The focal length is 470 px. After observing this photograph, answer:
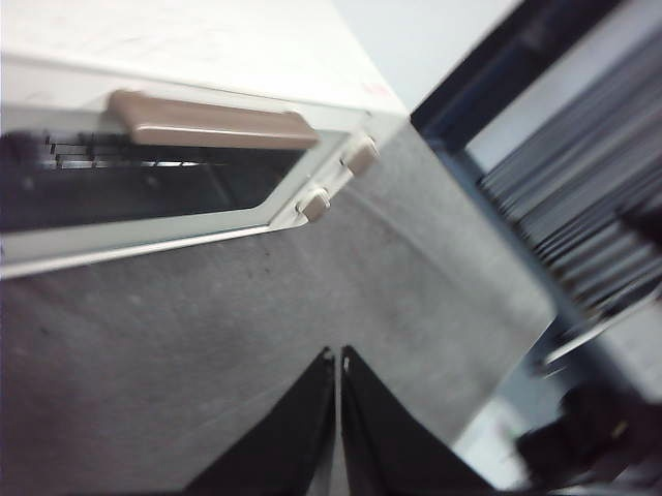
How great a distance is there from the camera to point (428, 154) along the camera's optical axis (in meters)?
1.008

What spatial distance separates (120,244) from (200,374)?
0.392 feet

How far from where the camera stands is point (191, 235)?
0.407 m

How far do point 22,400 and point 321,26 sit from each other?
1.181ft

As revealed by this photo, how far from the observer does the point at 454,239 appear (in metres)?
0.836

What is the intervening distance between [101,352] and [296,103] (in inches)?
8.85

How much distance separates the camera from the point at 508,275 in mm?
893

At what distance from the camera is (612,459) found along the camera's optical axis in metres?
0.459

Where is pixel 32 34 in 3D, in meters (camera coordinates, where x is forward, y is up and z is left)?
(0.191, 0.087, 0.125)

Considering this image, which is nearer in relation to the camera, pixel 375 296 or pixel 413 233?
pixel 375 296

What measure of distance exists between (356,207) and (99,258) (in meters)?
0.397

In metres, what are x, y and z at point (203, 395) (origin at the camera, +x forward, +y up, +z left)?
(0.369, -0.115, 0.106)

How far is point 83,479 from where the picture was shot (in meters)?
0.288

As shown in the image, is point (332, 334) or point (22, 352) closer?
point (22, 352)

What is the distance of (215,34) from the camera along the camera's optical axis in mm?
286

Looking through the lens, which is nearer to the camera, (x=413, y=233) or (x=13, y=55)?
(x=13, y=55)

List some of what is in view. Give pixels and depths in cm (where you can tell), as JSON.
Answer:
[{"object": "oven", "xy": [156, 62], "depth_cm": 23.3}, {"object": "slatted dark structure", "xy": [579, 228]}]

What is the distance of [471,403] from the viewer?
1.922 feet
